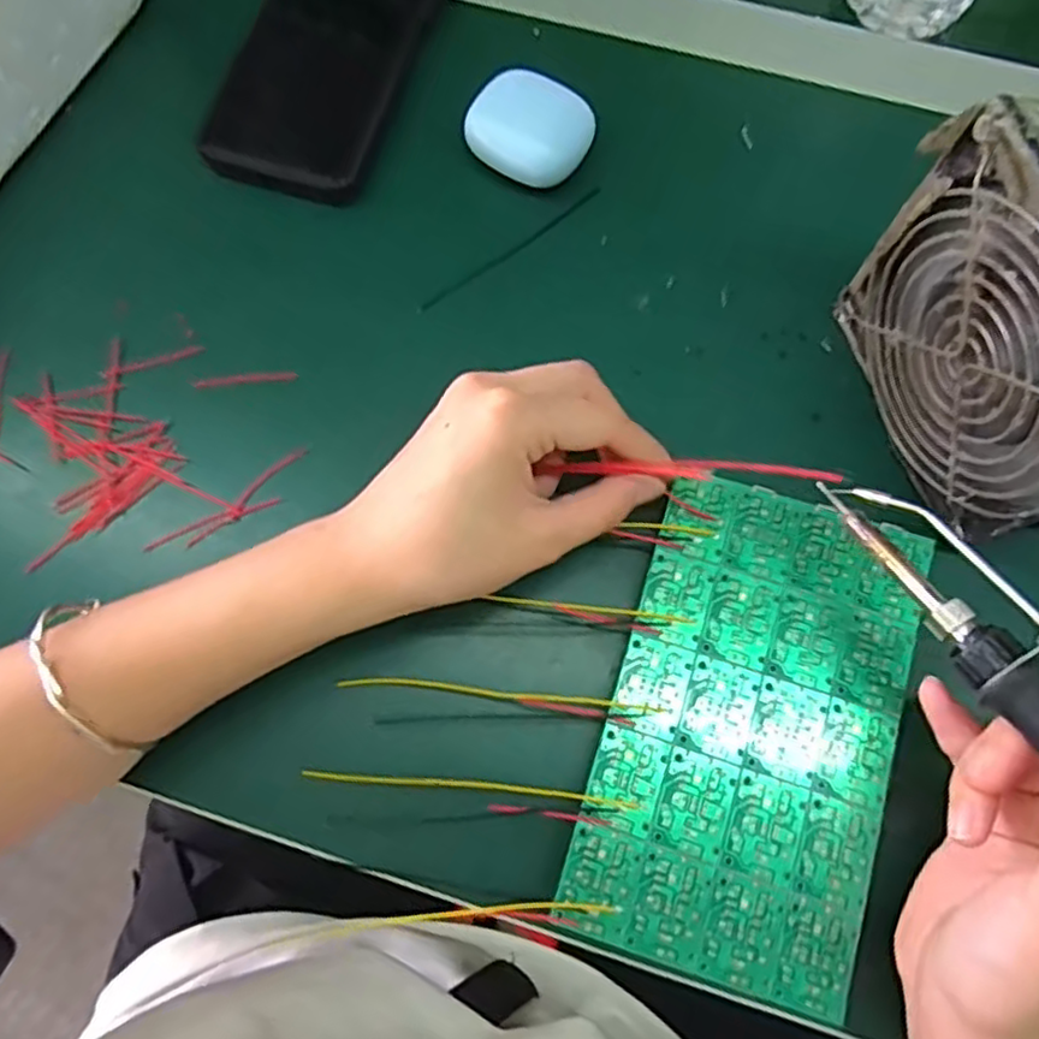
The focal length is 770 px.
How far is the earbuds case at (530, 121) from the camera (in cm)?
35.3
